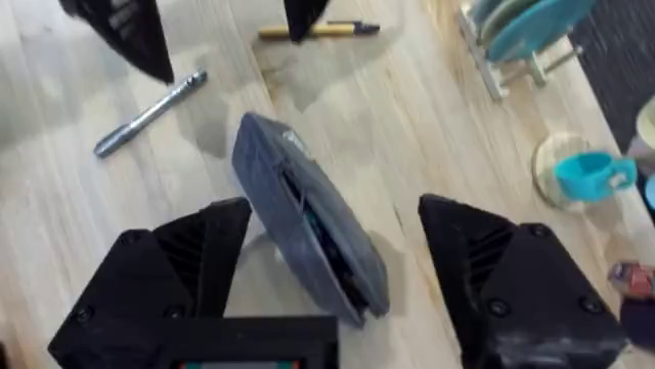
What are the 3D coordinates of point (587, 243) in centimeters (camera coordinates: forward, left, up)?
(46.0, -31.4, -8.0)

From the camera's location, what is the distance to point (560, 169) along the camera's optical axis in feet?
1.371

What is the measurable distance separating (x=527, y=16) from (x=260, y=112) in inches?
11.67

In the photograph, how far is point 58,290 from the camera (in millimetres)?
365

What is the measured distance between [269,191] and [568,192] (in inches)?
12.51

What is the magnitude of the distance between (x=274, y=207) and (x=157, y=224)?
140mm

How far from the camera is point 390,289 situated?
16.29 inches

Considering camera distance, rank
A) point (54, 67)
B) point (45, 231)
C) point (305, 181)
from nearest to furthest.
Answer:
point (305, 181), point (45, 231), point (54, 67)

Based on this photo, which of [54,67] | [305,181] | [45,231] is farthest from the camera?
[54,67]

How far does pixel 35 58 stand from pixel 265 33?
0.244 meters

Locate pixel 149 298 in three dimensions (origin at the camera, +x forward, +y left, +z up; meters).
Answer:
(0.114, 0.056, -0.037)

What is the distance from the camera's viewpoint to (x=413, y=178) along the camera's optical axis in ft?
1.438

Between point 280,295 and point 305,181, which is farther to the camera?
point 280,295

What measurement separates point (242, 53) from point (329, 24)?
109 millimetres

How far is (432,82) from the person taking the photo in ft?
1.517

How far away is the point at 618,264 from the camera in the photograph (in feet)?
1.497

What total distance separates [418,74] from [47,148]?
0.417 metres

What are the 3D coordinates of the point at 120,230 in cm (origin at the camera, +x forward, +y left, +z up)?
(38.2, 21.6, -5.2)

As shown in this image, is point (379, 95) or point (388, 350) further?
point (379, 95)

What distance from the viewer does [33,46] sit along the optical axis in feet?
1.303

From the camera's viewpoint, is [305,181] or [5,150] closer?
[305,181]

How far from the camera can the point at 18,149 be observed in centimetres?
37.9

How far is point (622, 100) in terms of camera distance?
4.903 feet
